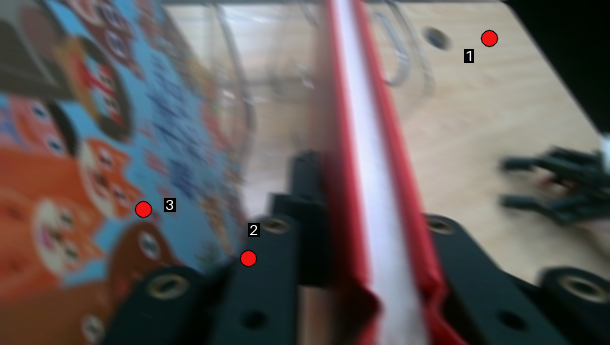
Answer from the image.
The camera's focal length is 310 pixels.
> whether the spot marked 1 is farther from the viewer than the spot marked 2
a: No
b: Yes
b: Yes
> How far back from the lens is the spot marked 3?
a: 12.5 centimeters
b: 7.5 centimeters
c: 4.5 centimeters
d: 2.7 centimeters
a: 12.5 centimeters
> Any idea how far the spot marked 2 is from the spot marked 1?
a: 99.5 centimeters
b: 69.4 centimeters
b: 69.4 centimeters
